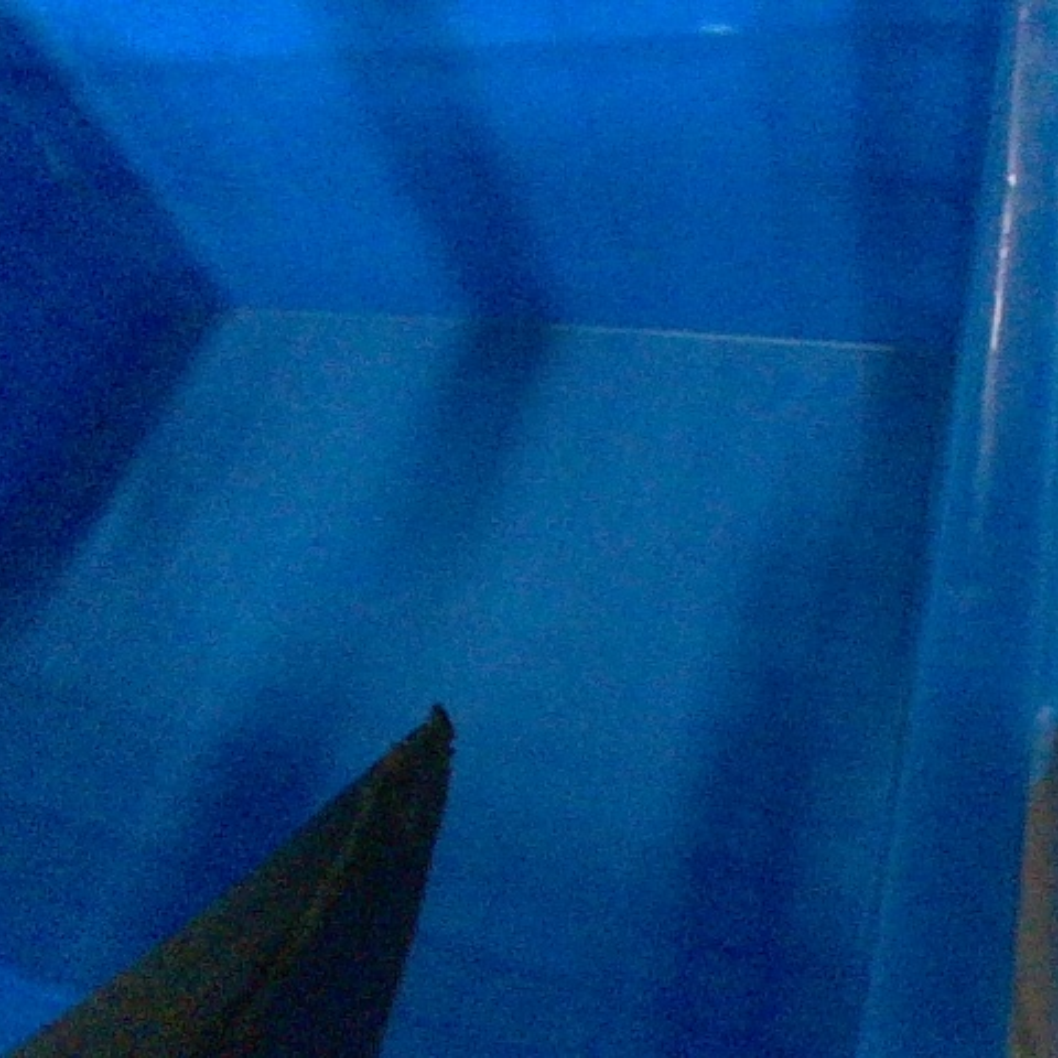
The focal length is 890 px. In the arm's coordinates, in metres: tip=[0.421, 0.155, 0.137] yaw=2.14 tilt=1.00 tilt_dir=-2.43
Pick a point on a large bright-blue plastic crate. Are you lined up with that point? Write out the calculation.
Large bright-blue plastic crate: at (600, 552)
Going straight down, the gripper lands at: (821, 891)
Offset right in the picture ~ -0.070 m
Offset up in the picture ~ 0.111 m
Picture right, in the arm's axes = (cos(yaw), sin(yaw)) = (cos(2.14), sin(2.14)) = (-0.539, 0.842)
Picture up, in the arm's axes = (-sin(yaw), cos(yaw)) = (-0.842, -0.539)
Move = offset right * picture right + offset up * picture up = -0.070 * (-0.539, 0.842) + 0.111 * (-0.842, -0.539) = (-0.056, -0.119) m
Target = tip + move = (0.421, 0.155) + (-0.056, -0.119) = (0.365, 0.036) m
Distance to move = sqrt((-0.056)**2 + (-0.119)**2) = 0.132 m
Lined up (within 0.02 m)? 0.132 >= 0.02, so no
